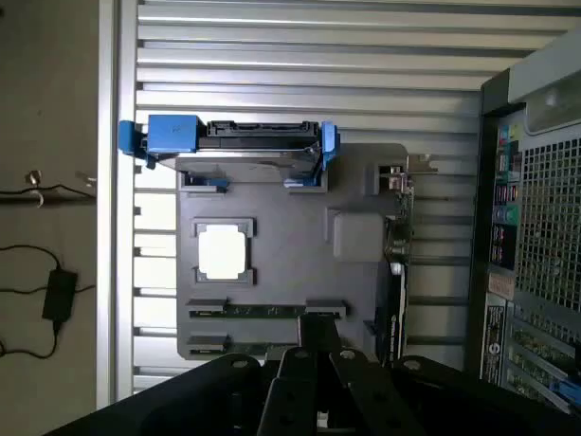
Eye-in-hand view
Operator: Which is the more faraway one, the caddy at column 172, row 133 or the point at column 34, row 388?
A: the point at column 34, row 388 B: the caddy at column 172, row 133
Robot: A: the point at column 34, row 388
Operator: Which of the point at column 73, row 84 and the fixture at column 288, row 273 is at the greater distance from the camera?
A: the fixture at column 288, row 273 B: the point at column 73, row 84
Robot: B: the point at column 73, row 84
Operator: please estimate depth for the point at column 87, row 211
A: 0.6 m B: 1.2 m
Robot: B: 1.2 m
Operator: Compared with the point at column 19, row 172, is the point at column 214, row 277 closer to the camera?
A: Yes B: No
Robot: A: Yes
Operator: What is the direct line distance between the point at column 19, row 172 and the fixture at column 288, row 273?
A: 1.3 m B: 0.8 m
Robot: A: 1.3 m
